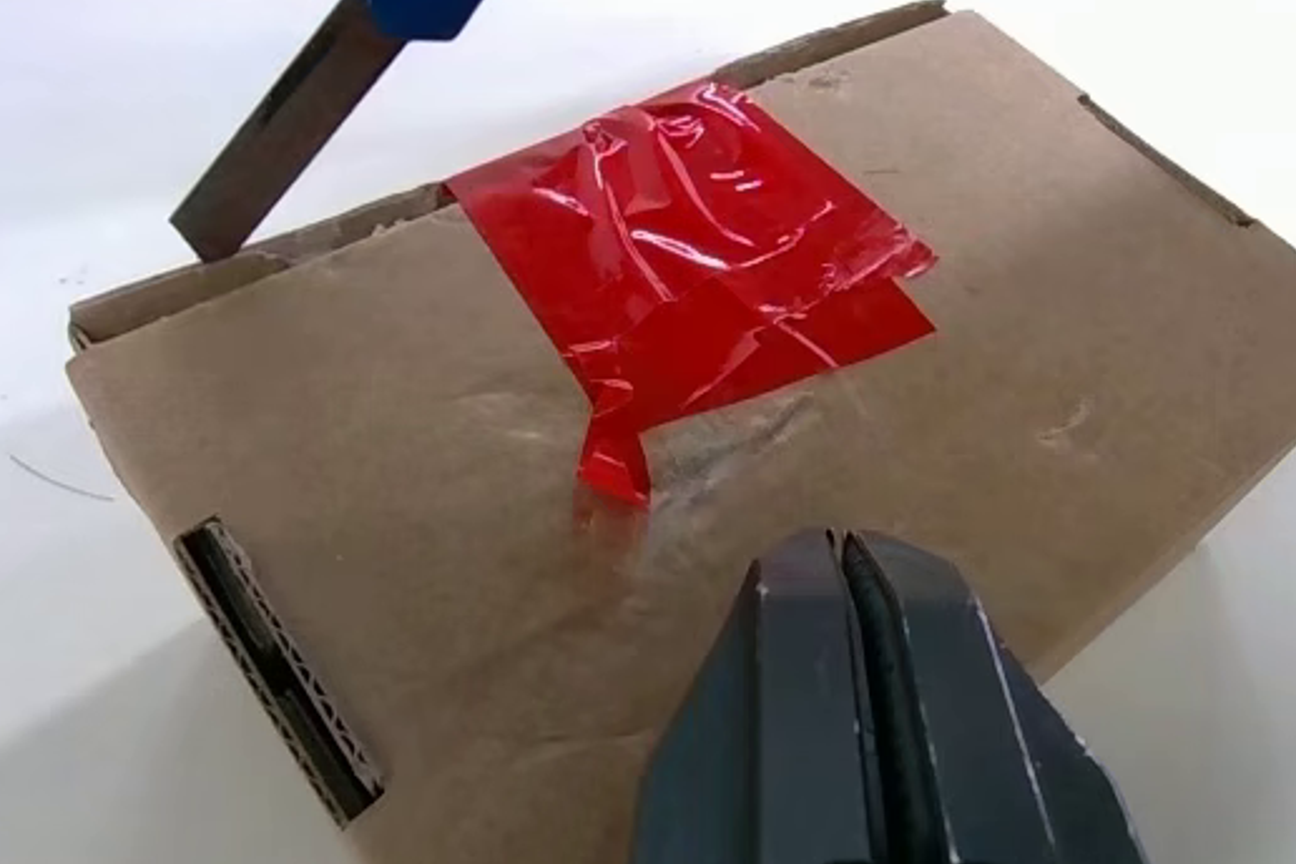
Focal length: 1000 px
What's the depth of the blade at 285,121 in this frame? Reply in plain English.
The blade at 285,121 has a depth from the camera of 0.123 meters.
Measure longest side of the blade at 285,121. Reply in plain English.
From one end to the other, the blade at 285,121 is roughly 0.038 meters.
